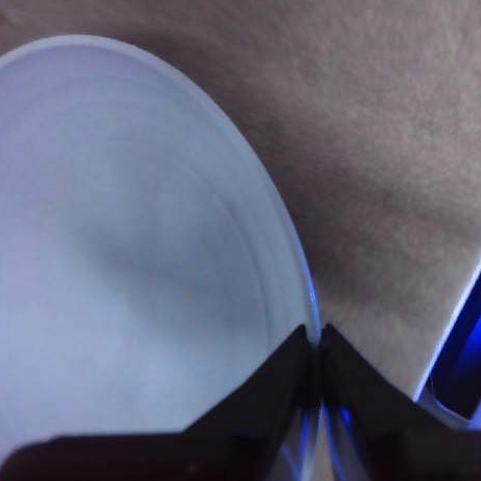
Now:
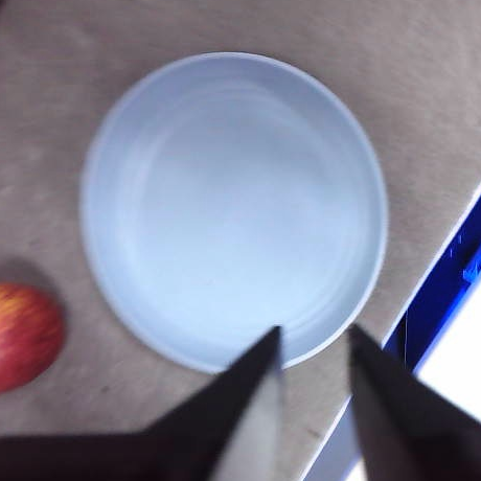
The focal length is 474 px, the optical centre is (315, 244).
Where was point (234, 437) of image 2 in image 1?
on the gripper
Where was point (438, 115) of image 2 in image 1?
[423, 125]
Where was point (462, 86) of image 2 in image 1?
[452, 78]
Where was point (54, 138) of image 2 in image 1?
out of view
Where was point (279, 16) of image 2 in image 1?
[182, 16]
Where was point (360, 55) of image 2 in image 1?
[299, 55]
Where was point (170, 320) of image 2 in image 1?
hidden
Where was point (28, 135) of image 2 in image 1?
out of view
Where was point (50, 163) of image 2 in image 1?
out of view
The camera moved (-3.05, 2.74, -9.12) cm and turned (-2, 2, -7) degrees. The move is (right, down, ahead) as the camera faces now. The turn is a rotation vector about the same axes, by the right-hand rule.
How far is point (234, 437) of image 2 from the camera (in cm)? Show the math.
Same point in image 1: it moves with the camera, so can't triangulate
Depth by eye ≈ 8.2 cm
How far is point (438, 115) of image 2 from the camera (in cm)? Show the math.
Same point in image 1: (423, 125)
Lens distortion: small
Without the rotation = (423, 125) rotated by (2, -2, 7) degrees = (421, 121)
Parallax in x = 421 − 438 = -17 px
Pixels from centre = 421 − 315 = 106 px
Depth = (focal length × move right − pixels from centre × move ahead) ÷ parallax = (474 × (-3.05) − 106 × (-9.12)) ÷ (-17) = (-1445.7 − (-966.72)) ÷ (-17) = -478.98 ÷ (-17) = 28.2 cm
